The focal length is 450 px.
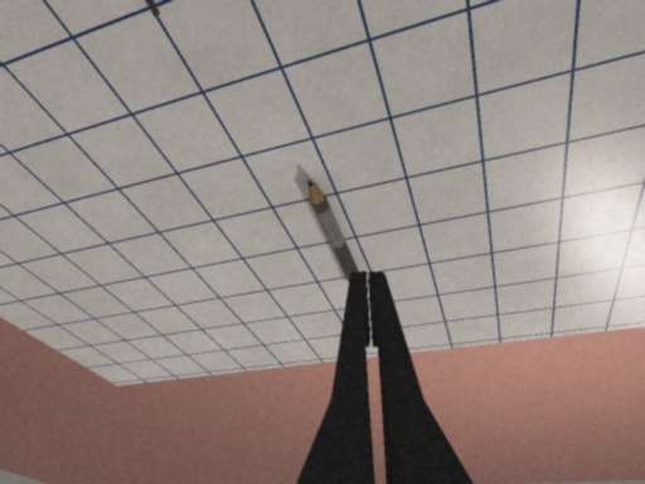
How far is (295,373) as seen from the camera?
2.364 metres

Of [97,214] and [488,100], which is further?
[97,214]

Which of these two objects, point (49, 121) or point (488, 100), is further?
point (49, 121)

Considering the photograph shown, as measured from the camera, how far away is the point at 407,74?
0.206 m

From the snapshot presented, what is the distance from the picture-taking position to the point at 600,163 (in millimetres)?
240

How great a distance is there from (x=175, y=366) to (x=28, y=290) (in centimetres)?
15.9

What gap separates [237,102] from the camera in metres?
0.221

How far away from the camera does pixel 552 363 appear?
215.1 cm

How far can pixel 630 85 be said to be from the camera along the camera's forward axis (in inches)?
8.08

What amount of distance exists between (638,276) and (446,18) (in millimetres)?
243

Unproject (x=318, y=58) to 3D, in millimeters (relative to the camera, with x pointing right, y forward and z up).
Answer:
(-2, 202, 82)

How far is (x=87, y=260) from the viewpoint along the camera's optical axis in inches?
12.88

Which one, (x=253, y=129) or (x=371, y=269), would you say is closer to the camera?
(x=253, y=129)

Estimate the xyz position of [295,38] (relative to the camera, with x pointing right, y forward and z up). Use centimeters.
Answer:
(-1.2, 19.5, 8.8)

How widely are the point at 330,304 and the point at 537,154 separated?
18.9 centimetres

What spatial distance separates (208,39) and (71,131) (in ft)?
0.322

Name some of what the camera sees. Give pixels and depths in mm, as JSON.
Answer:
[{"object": "pencil", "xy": [331, 230], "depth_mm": 275}]

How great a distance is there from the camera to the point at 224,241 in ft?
0.997
